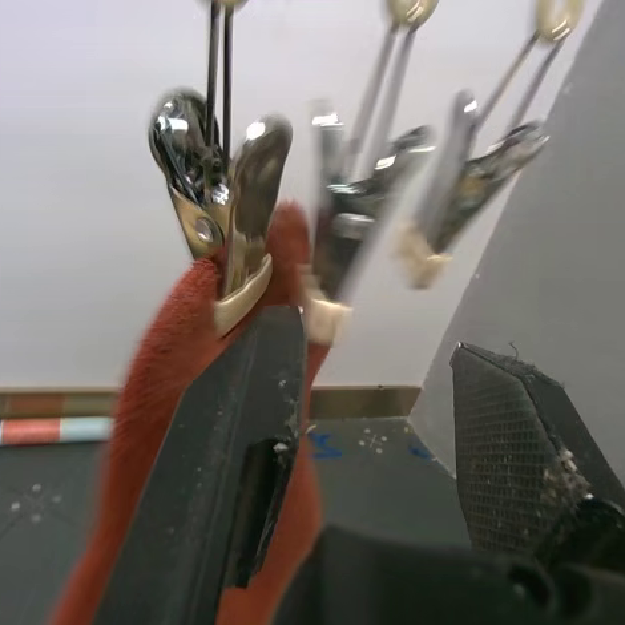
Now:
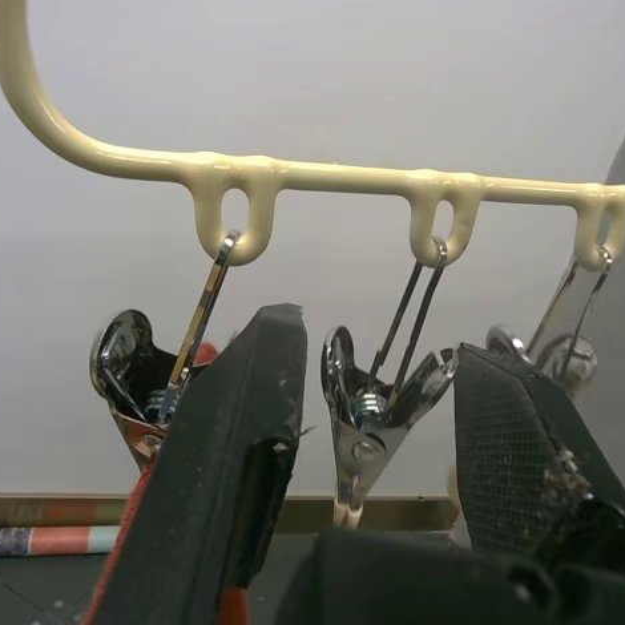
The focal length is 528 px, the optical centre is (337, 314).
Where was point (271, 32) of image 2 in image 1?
out of view
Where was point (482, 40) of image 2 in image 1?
out of view
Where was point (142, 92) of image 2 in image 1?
out of view
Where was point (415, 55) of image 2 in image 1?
out of view
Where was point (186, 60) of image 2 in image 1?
out of view
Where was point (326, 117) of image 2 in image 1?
out of view
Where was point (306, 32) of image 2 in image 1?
out of view
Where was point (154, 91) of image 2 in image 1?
out of view
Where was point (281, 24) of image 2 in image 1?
out of view
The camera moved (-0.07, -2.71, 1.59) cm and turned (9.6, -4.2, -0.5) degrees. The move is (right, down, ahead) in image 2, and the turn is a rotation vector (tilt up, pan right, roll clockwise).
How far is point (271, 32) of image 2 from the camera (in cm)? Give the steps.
Match in image 1: out of view, so can't triangulate
Estimated depth ≈ 60.6 cm
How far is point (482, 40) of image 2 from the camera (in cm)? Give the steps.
Match in image 1: out of view, so can't triangulate
Estimated depth ≈ 67.1 cm
